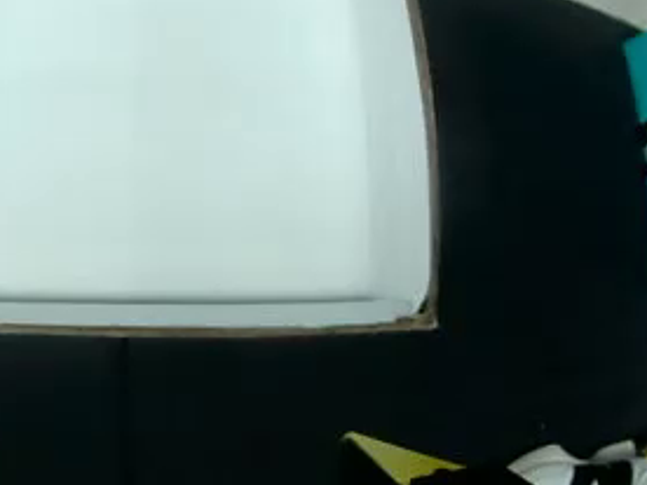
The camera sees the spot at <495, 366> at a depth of 41.4 centimeters.
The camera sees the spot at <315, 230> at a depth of 36.4 centimeters.
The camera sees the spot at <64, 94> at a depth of 31.2 centimeters.
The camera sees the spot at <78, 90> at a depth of 31.5 centimeters.
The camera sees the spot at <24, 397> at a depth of 29.7 centimeters.
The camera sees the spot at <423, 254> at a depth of 29.1 centimeters.
